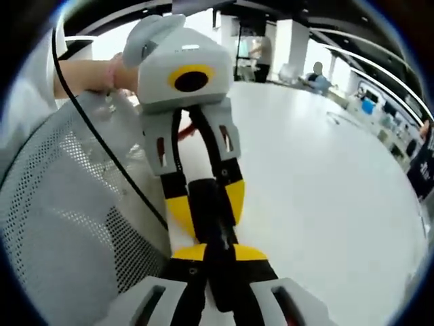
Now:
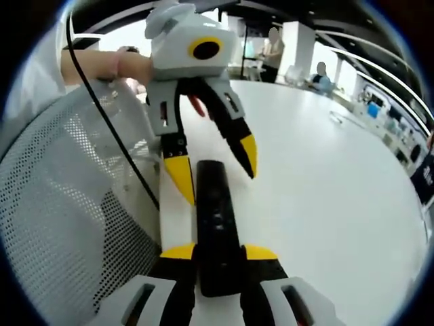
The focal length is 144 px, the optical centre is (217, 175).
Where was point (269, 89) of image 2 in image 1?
[263, 90]
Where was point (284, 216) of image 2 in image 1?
[281, 224]
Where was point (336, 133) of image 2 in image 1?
[332, 134]
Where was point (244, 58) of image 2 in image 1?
[238, 57]
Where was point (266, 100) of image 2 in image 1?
[261, 102]
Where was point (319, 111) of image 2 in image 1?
[315, 111]
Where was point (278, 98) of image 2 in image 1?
[273, 99]
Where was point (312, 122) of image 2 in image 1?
[308, 124]
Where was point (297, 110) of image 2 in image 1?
[292, 111]
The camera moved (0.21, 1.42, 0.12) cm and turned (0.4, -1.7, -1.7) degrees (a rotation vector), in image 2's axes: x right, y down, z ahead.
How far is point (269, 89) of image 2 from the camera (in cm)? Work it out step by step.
Same point in image 1: (263, 90)
Lens distortion: too large to triangulate
Depth by eye ≈ 53.8 cm
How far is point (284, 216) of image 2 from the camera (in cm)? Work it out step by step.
Same point in image 1: (281, 224)
Lens distortion: too large to triangulate
Depth by eye ≈ 14.6 cm
